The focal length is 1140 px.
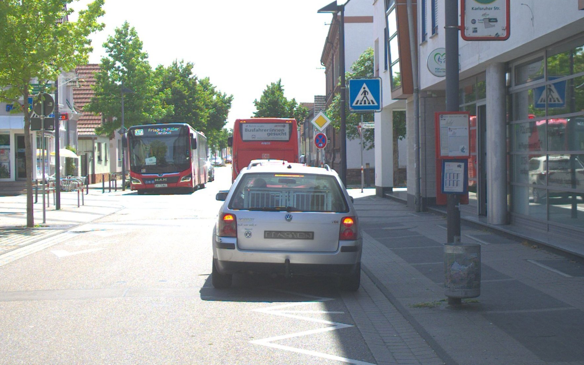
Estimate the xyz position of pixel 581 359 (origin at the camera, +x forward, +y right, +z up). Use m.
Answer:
(8.47, 2.16, -1.31)

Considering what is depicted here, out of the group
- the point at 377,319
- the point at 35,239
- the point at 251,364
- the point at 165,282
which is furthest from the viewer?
the point at 35,239

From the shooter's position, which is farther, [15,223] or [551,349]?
[15,223]

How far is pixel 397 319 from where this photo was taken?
35.8ft

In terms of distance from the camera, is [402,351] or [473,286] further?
[473,286]

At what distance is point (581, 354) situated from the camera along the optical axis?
8627mm

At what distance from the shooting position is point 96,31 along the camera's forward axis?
27.1 m

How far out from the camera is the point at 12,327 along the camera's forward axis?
10.3 m

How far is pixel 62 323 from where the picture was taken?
414 inches

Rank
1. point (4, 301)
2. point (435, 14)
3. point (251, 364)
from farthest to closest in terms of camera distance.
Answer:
point (435, 14), point (4, 301), point (251, 364)

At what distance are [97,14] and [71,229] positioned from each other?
16.4ft

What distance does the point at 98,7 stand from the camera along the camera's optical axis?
26403mm

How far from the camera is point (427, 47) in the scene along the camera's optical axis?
29.9 meters

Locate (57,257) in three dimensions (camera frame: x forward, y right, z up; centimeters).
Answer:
(1820, -377, -120)

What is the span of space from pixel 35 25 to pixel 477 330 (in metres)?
17.6

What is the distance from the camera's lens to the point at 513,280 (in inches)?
544

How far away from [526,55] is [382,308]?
901 centimetres

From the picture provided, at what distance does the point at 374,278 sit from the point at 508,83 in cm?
772

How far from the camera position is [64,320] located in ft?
34.8

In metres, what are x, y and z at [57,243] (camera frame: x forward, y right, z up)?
(21.48, -4.45, -1.15)

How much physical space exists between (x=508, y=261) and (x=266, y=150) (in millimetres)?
27490

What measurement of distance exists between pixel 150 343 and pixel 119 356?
0.62 m

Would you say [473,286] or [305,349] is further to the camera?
[473,286]
